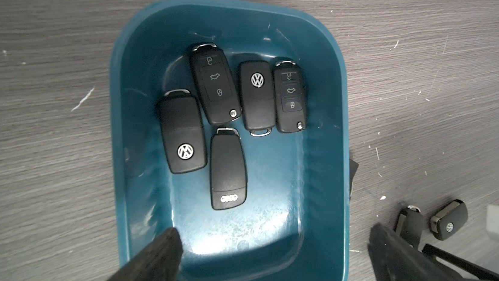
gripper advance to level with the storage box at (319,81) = 4.7 inches
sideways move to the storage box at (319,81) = 1.7 inches right
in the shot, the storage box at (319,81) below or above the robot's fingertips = above
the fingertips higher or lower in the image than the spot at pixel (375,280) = higher
